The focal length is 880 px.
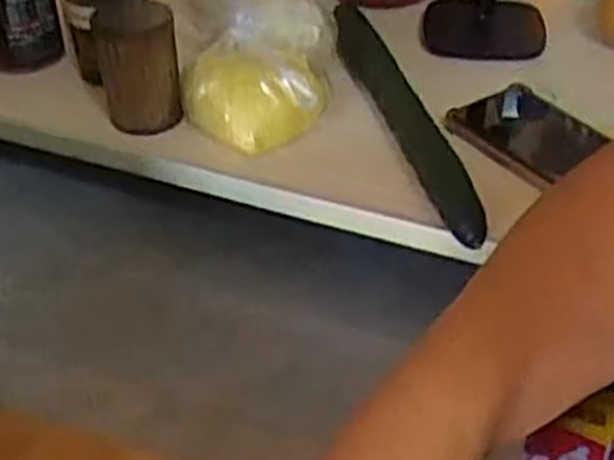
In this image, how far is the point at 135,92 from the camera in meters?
0.67

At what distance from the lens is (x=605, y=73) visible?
2.709 feet

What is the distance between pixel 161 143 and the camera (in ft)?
2.11

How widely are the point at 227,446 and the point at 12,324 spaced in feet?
0.54

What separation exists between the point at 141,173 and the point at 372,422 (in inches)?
15.64

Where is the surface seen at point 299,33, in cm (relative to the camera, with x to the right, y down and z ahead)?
(-0.5, -14.6, 65.5)

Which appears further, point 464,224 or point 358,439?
point 464,224

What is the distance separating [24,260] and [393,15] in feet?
1.28

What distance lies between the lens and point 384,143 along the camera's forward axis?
62.8 centimetres

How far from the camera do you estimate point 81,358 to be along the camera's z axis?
0.58 meters

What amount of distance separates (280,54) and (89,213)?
0.19 metres

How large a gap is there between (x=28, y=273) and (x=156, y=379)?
0.418ft

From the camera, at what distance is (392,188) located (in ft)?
1.92

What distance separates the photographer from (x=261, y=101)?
2.011 feet

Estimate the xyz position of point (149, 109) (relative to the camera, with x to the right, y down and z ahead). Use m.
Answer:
(-0.119, -0.092, 0.688)

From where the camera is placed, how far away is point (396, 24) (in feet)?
2.63

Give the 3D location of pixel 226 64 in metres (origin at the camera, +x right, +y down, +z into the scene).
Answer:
(-0.055, -0.115, 0.620)

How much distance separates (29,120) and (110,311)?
0.538 feet

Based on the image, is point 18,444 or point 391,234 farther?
point 391,234

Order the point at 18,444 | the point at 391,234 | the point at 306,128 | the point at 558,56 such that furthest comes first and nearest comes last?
the point at 558,56, the point at 306,128, the point at 391,234, the point at 18,444

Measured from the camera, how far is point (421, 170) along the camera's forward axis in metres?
0.59

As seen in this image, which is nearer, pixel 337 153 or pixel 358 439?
pixel 358 439

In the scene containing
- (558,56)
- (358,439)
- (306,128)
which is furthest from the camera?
(558,56)
